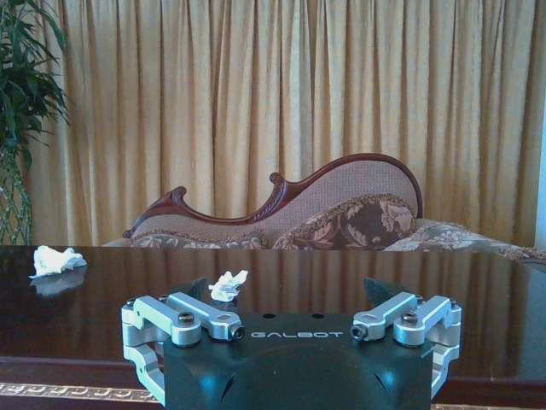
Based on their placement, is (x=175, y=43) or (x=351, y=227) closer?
(x=351, y=227)

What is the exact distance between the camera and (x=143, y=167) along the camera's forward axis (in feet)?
8.257

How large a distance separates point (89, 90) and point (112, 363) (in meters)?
2.648

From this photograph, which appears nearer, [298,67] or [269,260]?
[269,260]

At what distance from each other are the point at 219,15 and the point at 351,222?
1785 mm

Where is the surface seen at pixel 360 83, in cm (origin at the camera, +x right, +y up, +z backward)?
(64.4, 88.2, -237.9)

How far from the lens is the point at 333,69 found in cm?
235.2

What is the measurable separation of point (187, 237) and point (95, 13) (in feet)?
6.174

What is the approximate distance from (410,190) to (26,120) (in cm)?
220.7

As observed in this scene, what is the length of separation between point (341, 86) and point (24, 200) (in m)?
2.162

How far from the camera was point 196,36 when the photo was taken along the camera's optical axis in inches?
93.37

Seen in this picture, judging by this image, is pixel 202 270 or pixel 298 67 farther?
pixel 298 67

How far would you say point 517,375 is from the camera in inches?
11.36

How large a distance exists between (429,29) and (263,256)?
2.403 meters

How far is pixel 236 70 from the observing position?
2402 mm

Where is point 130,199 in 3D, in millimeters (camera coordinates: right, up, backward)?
(-1065, 56, -2529)

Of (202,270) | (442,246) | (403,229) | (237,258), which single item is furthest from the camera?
(403,229)

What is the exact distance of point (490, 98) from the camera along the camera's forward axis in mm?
2339

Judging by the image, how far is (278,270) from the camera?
0.569 metres

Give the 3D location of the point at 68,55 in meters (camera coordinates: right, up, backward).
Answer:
(-1.483, 1.109, -2.430)

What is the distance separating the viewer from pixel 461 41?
2.316m

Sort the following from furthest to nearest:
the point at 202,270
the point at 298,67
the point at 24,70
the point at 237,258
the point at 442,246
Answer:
the point at 298,67, the point at 24,70, the point at 442,246, the point at 237,258, the point at 202,270

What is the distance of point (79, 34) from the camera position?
241.3 cm
